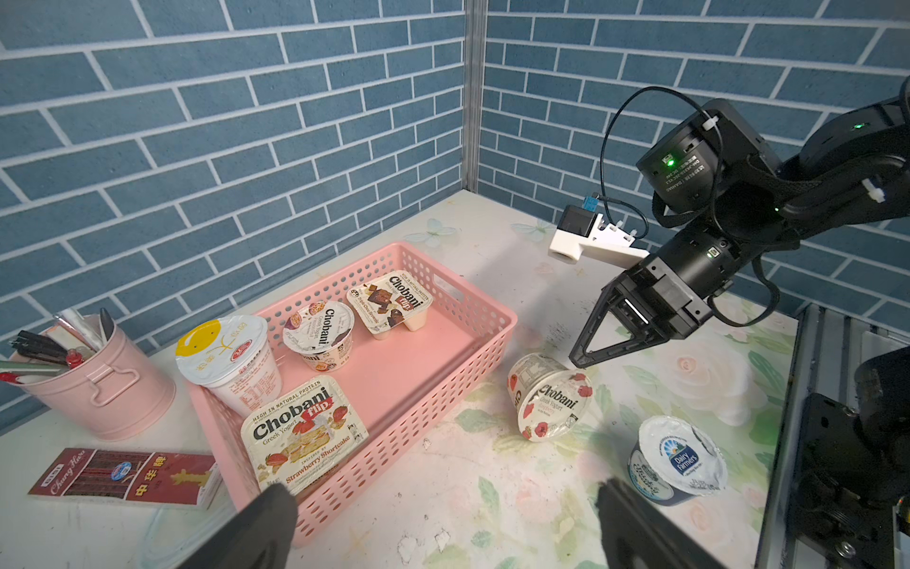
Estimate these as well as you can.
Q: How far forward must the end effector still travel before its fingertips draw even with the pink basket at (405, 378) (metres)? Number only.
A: 0.287
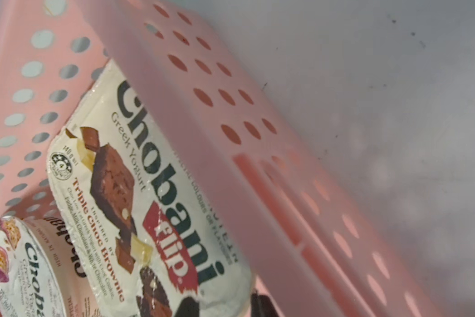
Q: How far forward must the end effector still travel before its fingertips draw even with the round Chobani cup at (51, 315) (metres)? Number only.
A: 0.040
